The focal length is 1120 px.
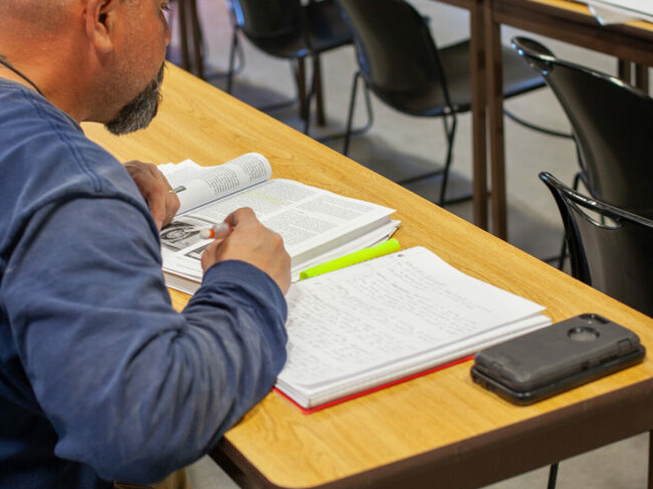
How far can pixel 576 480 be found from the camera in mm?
2265

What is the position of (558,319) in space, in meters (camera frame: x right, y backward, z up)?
(0.26, -1.27, -0.08)

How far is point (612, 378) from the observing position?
115 cm

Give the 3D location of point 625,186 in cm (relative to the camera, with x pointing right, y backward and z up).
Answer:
(62, -234, 12)

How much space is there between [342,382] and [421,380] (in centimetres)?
9

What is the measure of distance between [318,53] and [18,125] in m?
2.75

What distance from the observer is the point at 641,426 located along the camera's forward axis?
1184mm

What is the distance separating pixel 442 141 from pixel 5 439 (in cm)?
310

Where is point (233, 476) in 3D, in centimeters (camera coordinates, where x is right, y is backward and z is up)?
(-9, -113, -23)

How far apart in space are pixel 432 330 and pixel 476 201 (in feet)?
6.31

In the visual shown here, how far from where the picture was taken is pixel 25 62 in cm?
120

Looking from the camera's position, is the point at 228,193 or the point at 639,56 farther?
the point at 639,56

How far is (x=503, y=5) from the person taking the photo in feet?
9.02

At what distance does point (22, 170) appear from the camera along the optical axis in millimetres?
1025

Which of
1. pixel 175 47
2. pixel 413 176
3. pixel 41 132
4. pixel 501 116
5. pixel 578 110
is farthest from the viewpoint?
pixel 175 47

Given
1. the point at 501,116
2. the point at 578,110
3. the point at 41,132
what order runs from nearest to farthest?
the point at 41,132
the point at 578,110
the point at 501,116

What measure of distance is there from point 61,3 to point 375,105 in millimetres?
3396

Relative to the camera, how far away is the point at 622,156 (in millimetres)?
2303

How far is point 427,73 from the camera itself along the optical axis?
3099 millimetres

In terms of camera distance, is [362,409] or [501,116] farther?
[501,116]

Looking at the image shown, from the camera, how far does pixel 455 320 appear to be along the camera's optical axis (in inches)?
49.1

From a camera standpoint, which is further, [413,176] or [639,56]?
[413,176]

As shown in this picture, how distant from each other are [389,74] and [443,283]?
1.90 metres
